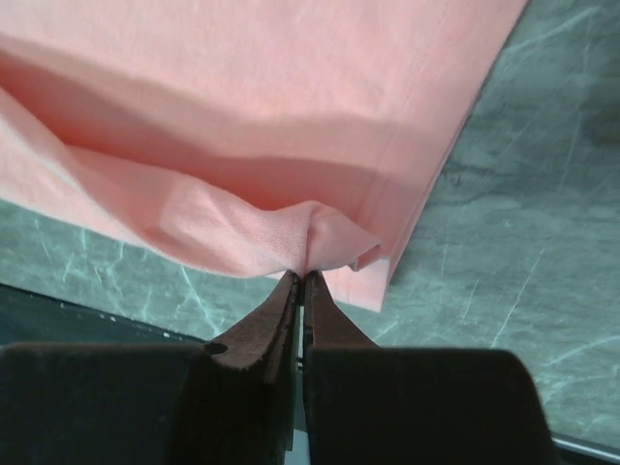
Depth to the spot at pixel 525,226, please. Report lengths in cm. Around 17.2 cm
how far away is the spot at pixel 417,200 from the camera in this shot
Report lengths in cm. Around 17.7 cm
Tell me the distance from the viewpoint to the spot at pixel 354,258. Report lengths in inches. Around 6.1 in
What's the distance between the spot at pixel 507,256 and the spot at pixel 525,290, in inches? Around 1.0 in
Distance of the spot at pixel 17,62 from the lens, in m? Around 0.181 m
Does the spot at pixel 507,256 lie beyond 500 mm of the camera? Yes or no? No
